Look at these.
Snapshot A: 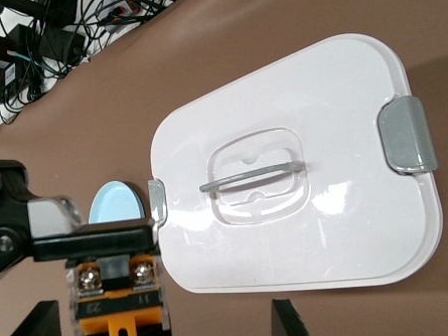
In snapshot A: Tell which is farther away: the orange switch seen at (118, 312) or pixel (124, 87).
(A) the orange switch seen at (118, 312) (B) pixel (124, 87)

B

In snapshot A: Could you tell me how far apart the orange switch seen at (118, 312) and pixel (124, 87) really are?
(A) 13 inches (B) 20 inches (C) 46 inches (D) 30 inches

D

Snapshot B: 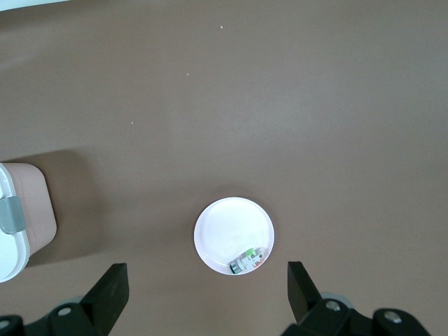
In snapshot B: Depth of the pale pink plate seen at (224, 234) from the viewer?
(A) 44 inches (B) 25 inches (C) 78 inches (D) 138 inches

B

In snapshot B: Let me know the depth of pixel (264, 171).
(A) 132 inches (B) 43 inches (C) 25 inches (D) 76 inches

C

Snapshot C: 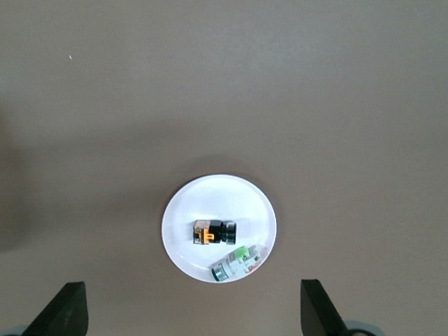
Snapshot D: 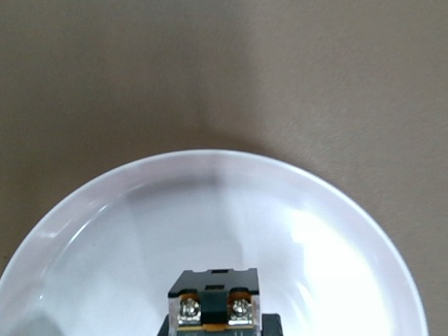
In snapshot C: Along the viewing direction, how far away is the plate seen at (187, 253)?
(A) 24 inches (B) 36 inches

A

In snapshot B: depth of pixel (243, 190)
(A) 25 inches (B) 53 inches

A

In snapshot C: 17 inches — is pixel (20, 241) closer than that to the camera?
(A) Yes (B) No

B

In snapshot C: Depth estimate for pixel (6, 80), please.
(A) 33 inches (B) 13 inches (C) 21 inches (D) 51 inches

C

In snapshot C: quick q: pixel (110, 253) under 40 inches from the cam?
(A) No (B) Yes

B

